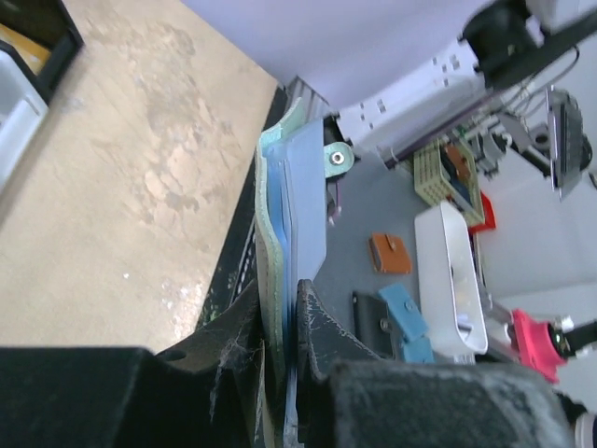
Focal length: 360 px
What's the front-to-back distance from the spot at pixel <234, 346> to the spot at pixel <70, 224>, relative to the camera?
0.310 metres

Is it the spot at pixel <418, 237> or the spot at pixel <463, 138> that's farther from the camera?
the spot at pixel <463, 138>

Measure the straight-line distance from the spot at pixel <118, 198> to the spot at pixel <70, 224>.
0.063 metres

From where this photo was taken, how far away is the spot at pixel <381, 209>?
0.805 metres

Would you say the spot at pixel <118, 198> lies more than 1 metre from where the camera is? (Y/N)
N

How far away does the spot at pixel <548, 322> sit from the point where this was shot?
0.914 metres

How long would a straight line from the spot at pixel <418, 237> to the spot at pixel <381, 209> be?
0.116 metres

How much distance lies between the spot at pixel <548, 322> and the spot at pixel <463, 138>, point to point?
0.750 metres

